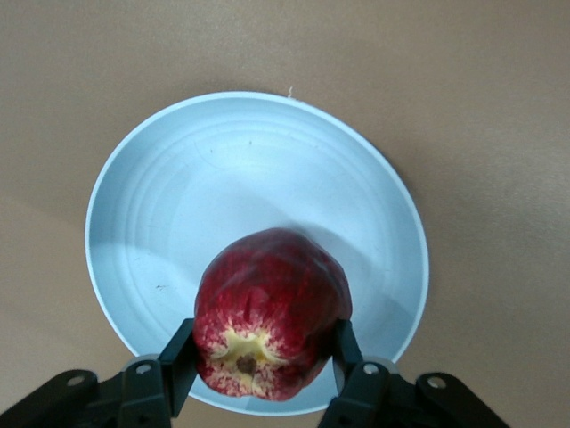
Q: I need the width of the dark red apple.
[1] 37 mm
[2] 61 mm
[3] 165 mm
[4] 101 mm
A: [2]
Q: what depth is the plate at
[1] 137 mm
[2] 202 mm
A: [2]
Q: Work out how far the dark red apple is from the camera's viewpoint.
[1] 68 mm
[2] 34 mm
[3] 135 mm
A: [3]
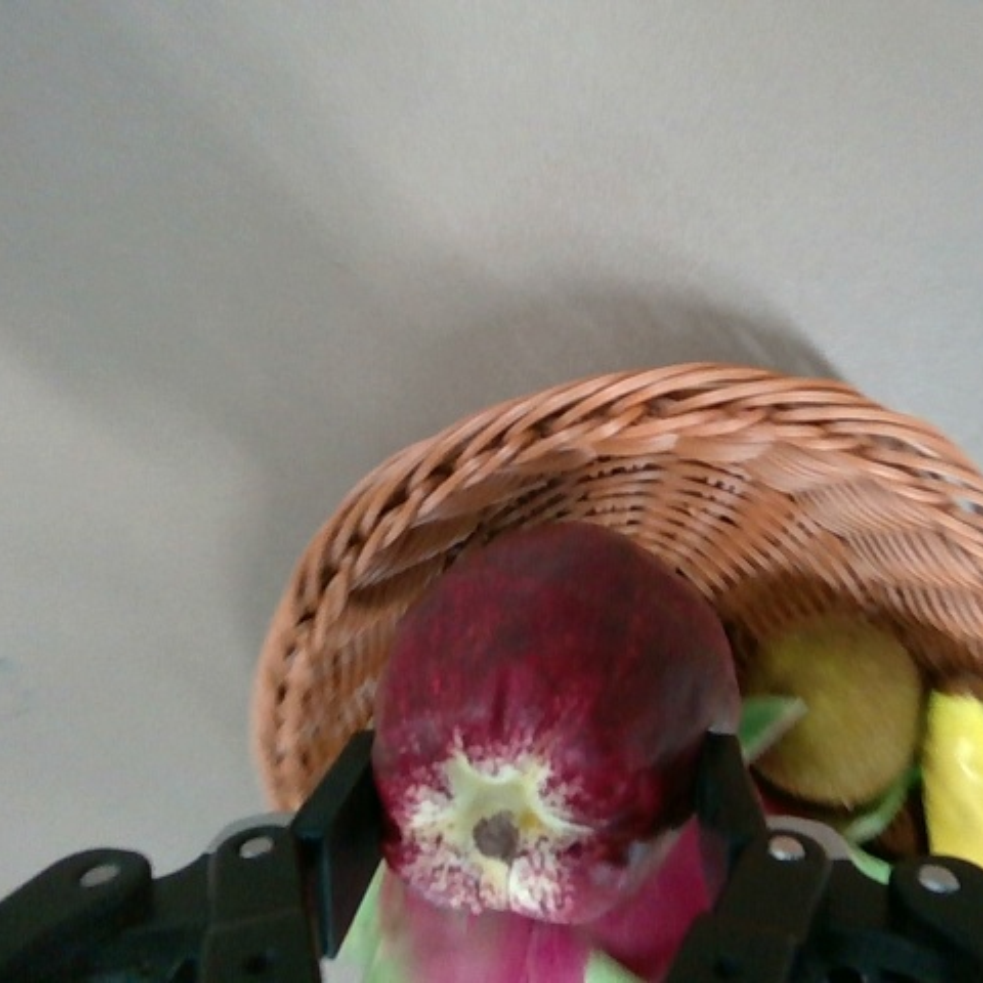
Q: what depth is the dark red apple at (556, 680) at
[1] 268 mm
[2] 132 mm
A: [2]
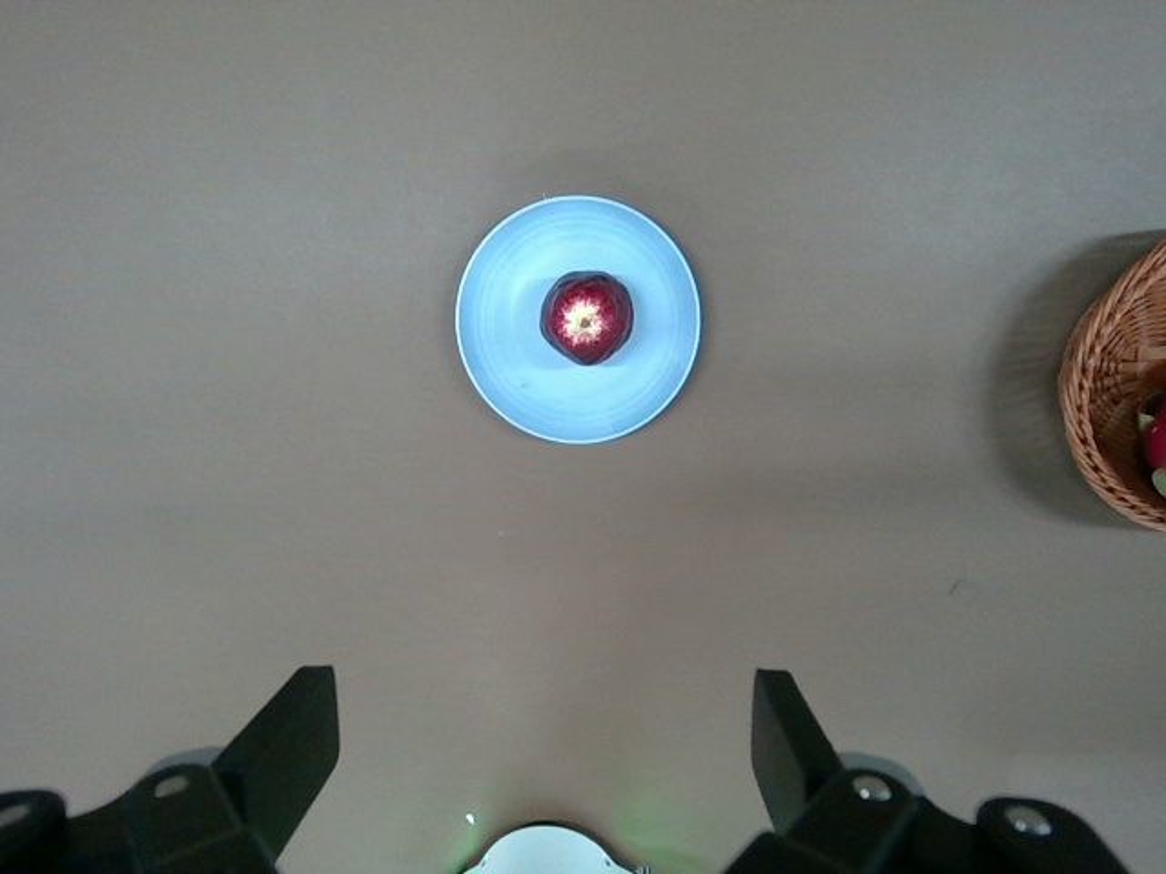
Q: what depth is the dark red apple at (585, 323) at
[1] 842 mm
[2] 512 mm
[3] 312 mm
A: [2]
